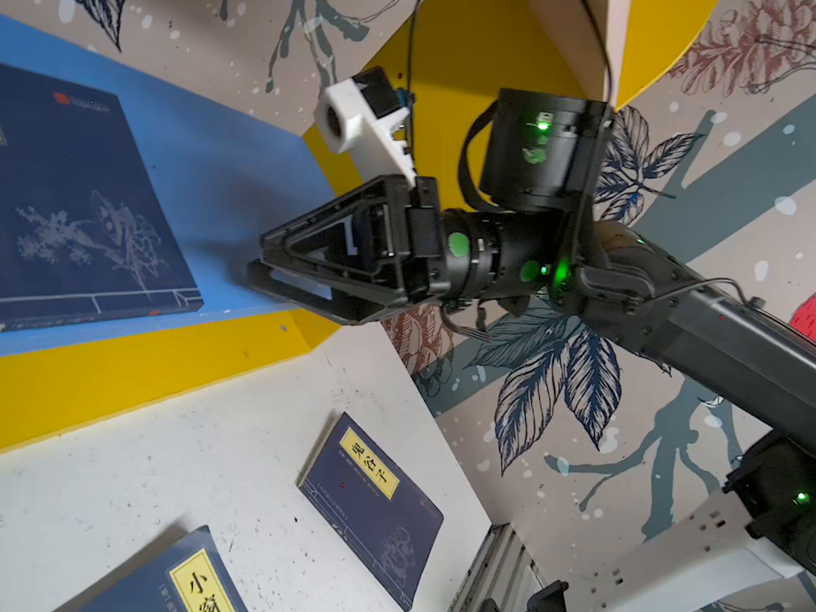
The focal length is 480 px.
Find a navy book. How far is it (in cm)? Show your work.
Pixel: (376, 508)
Endpoints: (320, 443), (424, 564)
Size in pixels = sqrt((424 - 320)**2 + (564 - 443)**2) = 160 px
Physical size ~ 18.7 cm
Depth = focal length * physical size / size in pixels = 480 * 18.7 / 160 = 56.1 cm
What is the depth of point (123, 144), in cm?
27.9
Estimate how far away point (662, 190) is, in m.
0.663
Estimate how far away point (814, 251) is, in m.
0.594
